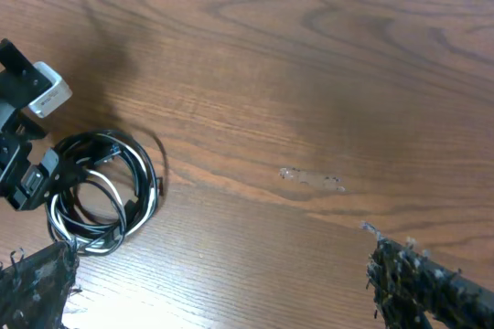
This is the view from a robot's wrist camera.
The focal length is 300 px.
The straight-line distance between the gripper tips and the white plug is 0.27 m.
